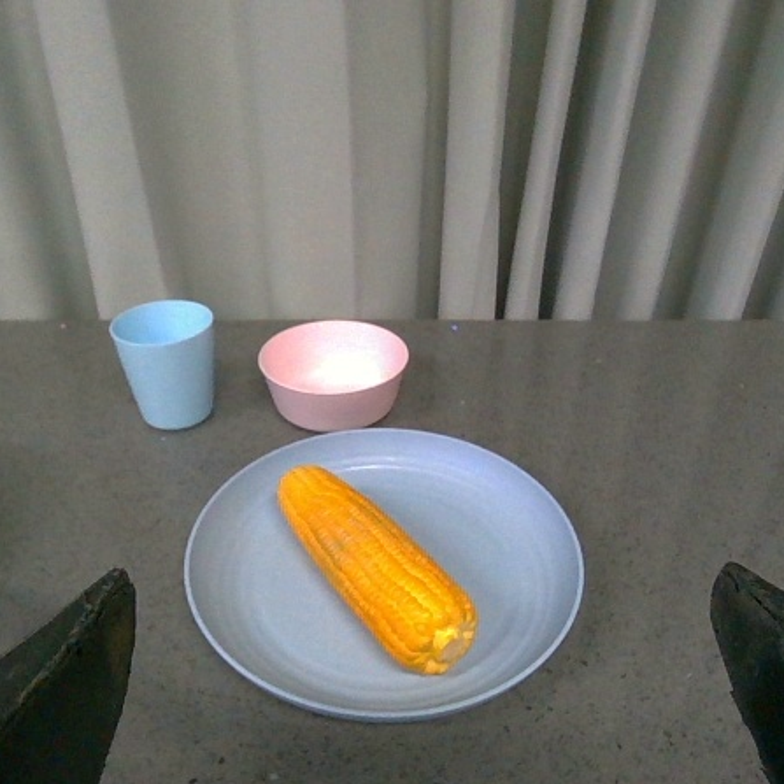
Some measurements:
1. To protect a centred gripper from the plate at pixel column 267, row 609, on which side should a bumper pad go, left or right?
left
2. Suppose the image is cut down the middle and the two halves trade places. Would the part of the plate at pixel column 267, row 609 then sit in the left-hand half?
no
